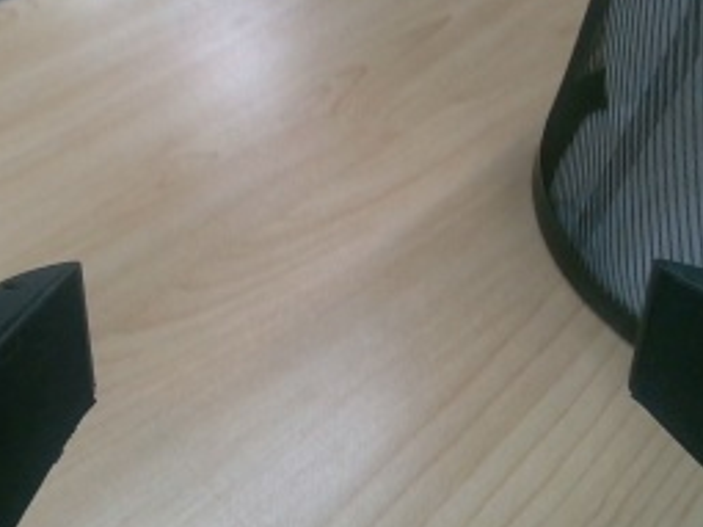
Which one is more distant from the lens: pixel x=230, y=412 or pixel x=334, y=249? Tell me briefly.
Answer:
I think pixel x=334, y=249.
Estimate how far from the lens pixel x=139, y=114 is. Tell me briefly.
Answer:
Looks like 28.9 cm.
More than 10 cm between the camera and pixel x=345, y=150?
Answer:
yes
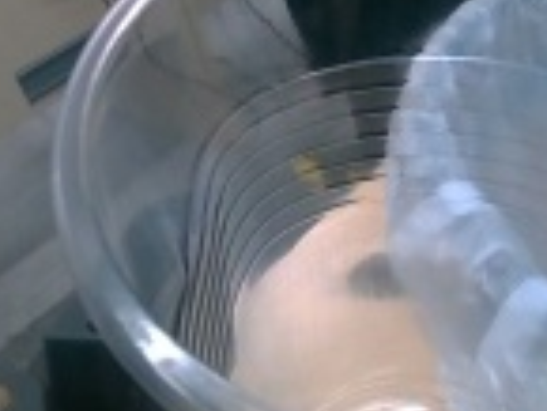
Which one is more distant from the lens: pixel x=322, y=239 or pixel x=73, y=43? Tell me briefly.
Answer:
I think pixel x=73, y=43.
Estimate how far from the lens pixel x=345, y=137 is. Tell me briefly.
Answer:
Looks like 16.7 cm.
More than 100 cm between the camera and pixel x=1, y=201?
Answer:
yes
